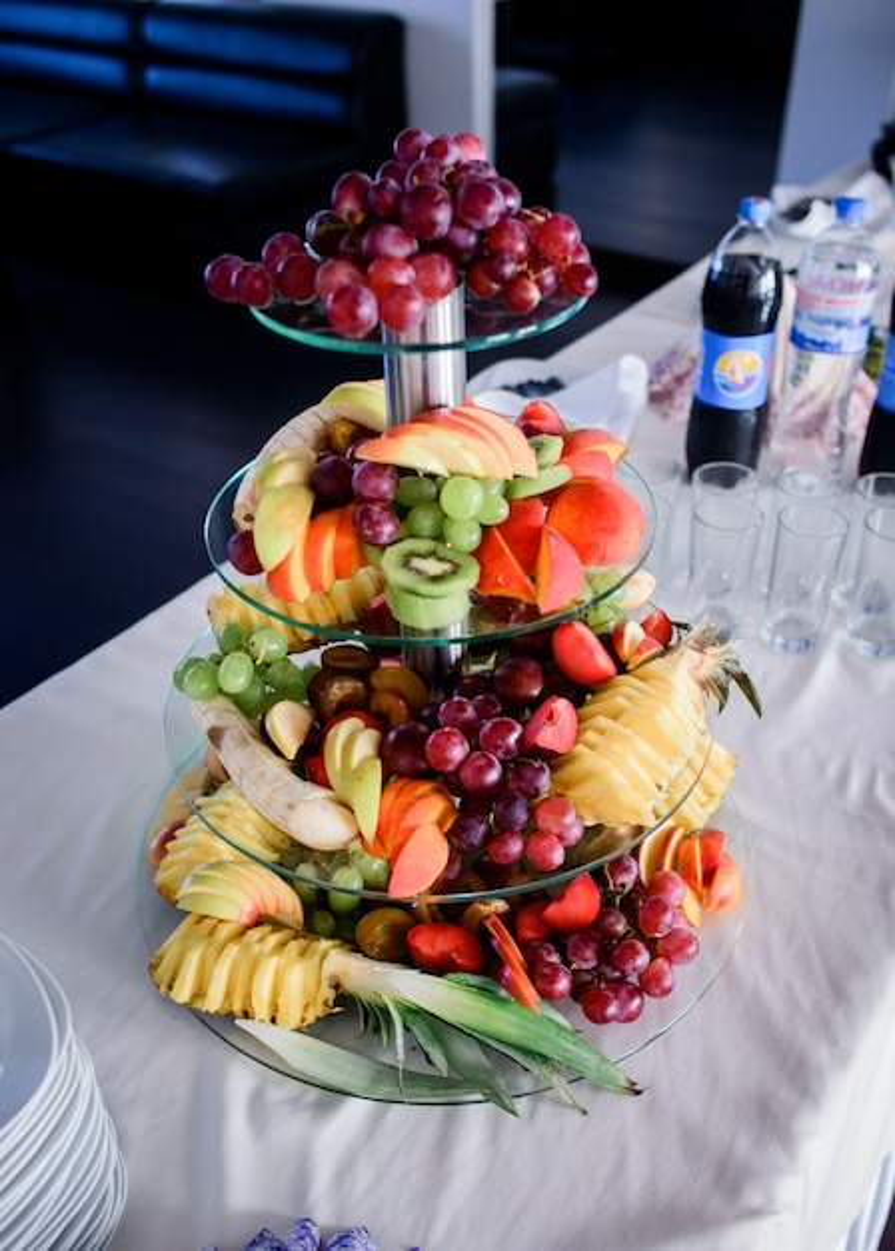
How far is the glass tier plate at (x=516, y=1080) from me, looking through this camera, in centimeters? 103.8cm
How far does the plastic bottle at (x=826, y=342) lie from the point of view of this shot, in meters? 1.542m
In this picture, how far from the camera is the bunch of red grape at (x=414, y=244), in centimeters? 92.0cm
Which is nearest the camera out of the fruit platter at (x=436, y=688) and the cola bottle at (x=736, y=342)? The fruit platter
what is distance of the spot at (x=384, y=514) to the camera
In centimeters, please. 97.0cm
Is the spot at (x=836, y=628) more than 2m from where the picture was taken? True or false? False
